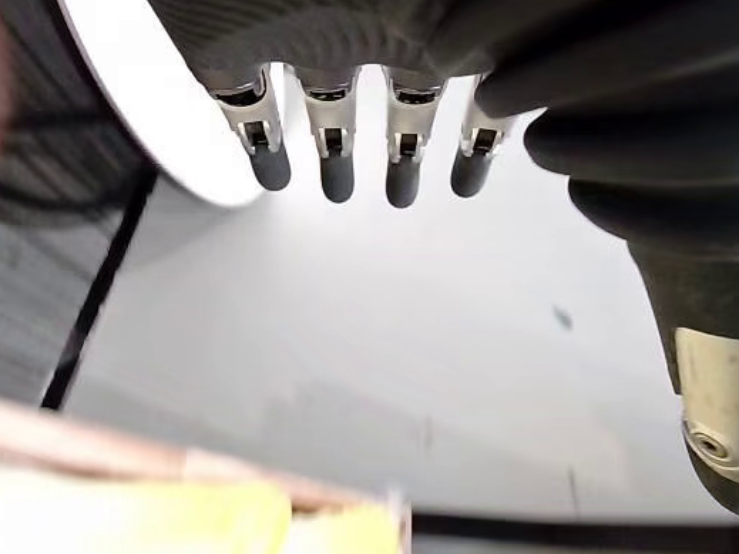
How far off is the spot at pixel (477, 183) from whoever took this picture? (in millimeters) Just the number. 162
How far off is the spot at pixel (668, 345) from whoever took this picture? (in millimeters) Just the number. 89
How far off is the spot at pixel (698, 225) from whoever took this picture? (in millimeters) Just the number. 62
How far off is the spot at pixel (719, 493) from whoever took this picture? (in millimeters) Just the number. 100
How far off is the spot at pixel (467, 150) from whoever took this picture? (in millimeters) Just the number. 150
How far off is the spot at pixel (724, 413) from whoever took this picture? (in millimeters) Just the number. 85
